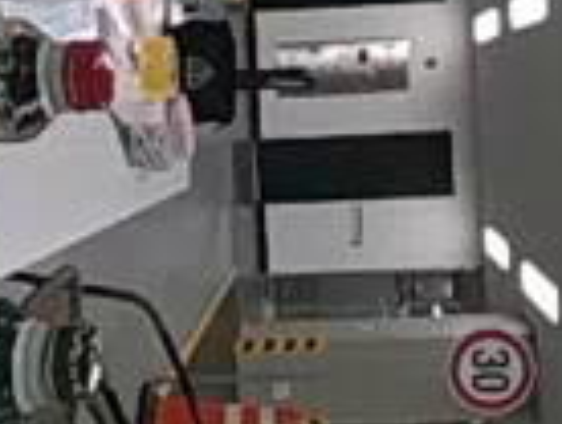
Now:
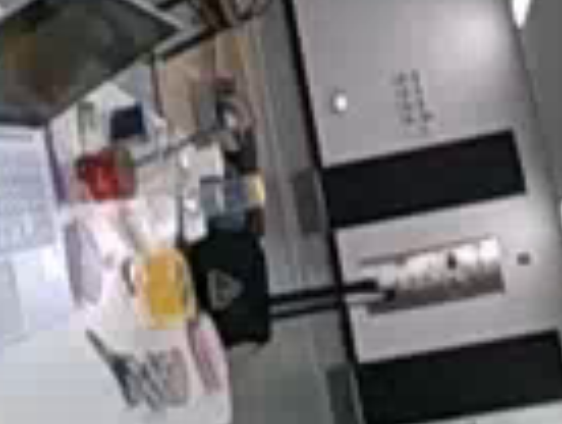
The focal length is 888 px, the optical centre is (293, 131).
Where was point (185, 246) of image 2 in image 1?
[170, 31]
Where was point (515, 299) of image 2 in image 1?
[415, 99]
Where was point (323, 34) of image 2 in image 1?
out of view
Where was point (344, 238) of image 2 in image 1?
[262, 20]
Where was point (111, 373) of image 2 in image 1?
[119, 138]
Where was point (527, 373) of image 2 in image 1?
[415, 167]
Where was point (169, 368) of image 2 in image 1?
[159, 139]
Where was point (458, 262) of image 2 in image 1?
[368, 58]
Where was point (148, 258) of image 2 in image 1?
[145, 41]
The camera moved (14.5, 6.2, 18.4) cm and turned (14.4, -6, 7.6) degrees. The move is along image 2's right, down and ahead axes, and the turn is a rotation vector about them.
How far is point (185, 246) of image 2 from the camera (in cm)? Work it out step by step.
Same point in image 1: (170, 31)
Lens distortion: small
Corrected for the turn = (170, 31) rotated by (-14.4, 6, -7.6) degrees = (266, 266)
Parallax in x = 266 − 185 = 81 px
Pixels from centre = 266 − 293 = -27 px
Depth = (focal length × move right − pixels from centre × move ahead) ÷ parallax = (888 × 14.5 − (-27) × 18.4) ÷ 81 = (12876 − (-496.8)) ÷ 81 = 13372.8 ÷ 81 = 165.1 cm
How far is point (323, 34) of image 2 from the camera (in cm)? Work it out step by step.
Same point in image 1: out of view, so can't triangulate
Depth ≈ 828.7 cm
